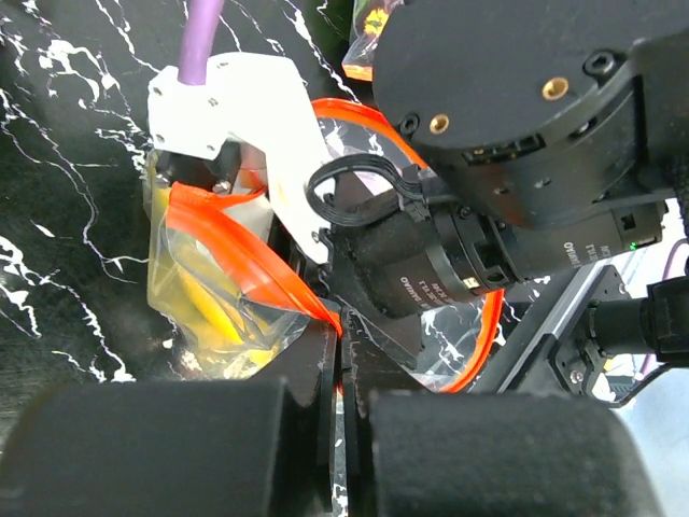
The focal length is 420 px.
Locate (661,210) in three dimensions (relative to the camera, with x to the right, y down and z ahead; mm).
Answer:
(99, -16, 130)

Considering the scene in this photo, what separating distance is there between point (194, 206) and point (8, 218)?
0.178 m

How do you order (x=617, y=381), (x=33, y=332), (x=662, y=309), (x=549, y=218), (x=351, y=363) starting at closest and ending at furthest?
(x=351, y=363) < (x=549, y=218) < (x=33, y=332) < (x=662, y=309) < (x=617, y=381)

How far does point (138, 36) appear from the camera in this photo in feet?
0.953

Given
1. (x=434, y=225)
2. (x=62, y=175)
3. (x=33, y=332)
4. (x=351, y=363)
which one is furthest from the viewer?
(x=62, y=175)

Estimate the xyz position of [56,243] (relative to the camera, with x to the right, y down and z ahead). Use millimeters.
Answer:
(-168, -11, 241)

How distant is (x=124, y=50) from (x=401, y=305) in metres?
0.262

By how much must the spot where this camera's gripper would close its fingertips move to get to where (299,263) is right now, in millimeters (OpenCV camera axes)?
(-15, -19, 8)

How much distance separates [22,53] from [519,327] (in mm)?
469

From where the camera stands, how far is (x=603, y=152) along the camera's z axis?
0.098 m

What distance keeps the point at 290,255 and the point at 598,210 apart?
4.07 inches

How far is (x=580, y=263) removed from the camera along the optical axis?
0.147 meters

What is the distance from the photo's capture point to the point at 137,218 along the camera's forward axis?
0.876 ft

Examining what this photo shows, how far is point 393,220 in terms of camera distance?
0.548 ft

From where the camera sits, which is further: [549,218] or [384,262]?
[384,262]

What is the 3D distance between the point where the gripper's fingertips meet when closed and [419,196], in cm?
5.5

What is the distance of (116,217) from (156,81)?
15.5 centimetres

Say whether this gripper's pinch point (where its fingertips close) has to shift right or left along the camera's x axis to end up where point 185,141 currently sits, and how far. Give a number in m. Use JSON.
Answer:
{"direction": "left", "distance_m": 0.048}

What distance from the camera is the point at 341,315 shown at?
13.6cm

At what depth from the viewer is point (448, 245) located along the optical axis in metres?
0.156

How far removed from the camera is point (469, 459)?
32 mm

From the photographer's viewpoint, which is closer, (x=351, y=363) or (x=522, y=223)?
(x=351, y=363)

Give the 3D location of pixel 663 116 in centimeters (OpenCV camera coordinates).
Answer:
(7.0, -3.2, 9.2)

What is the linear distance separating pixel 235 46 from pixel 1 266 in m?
0.225

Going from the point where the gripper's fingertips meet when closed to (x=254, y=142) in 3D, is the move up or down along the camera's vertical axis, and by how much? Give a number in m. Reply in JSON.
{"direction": "up", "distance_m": 0.057}

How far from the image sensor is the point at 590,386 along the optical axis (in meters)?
0.472

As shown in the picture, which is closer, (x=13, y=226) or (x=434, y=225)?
(x=434, y=225)
